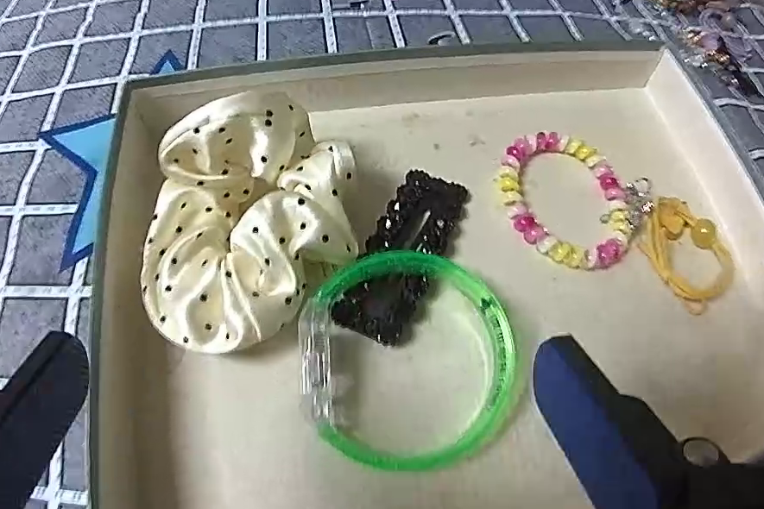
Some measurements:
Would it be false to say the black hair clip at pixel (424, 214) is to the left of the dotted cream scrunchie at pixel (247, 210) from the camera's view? yes
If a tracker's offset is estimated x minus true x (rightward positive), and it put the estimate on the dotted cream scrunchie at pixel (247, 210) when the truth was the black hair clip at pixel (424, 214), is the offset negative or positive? negative
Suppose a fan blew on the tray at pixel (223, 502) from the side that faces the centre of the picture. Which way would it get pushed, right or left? left
